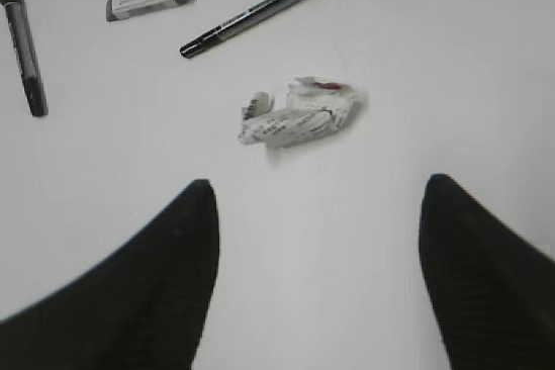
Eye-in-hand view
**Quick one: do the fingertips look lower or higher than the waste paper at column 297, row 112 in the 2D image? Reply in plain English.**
In the 2D image, the fingertips appear lower than the waste paper at column 297, row 112.

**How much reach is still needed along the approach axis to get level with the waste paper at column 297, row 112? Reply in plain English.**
Depth-wise, along the approach, the waste paper at column 297, row 112 lies in front of the fingers by 159 mm.

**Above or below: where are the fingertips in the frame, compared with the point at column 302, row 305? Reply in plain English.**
The fingertips appear above the point at column 302, row 305 in the frame.

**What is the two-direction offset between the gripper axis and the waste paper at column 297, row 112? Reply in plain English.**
The sideways and vertical offset from the gripper's axis to the waste paper at column 297, row 112 is 10 mm left and 44 mm down.

